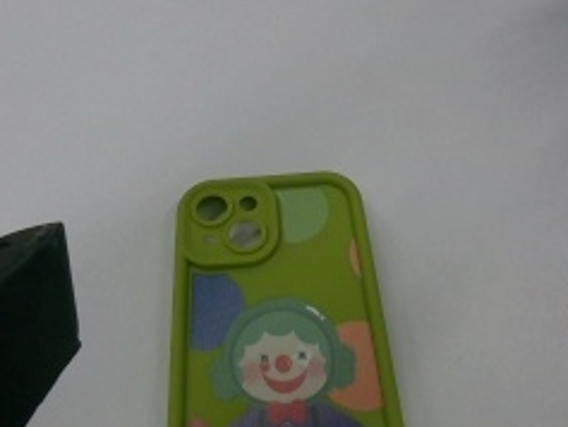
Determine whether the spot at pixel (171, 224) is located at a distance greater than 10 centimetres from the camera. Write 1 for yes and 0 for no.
1

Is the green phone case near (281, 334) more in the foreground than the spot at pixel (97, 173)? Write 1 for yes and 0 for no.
1

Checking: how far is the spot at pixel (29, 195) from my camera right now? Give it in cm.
23.7 centimetres

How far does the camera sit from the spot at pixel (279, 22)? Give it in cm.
30.3 centimetres

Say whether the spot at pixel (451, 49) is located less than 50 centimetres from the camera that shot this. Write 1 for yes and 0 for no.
1

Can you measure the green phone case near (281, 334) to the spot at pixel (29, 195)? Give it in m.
0.136 metres

